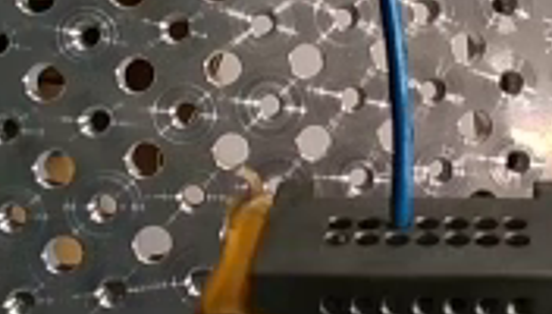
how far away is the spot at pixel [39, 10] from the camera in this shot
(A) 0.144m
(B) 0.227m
B
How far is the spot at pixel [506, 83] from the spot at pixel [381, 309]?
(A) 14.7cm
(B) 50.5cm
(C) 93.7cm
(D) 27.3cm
A
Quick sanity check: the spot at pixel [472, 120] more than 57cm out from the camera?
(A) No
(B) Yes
A
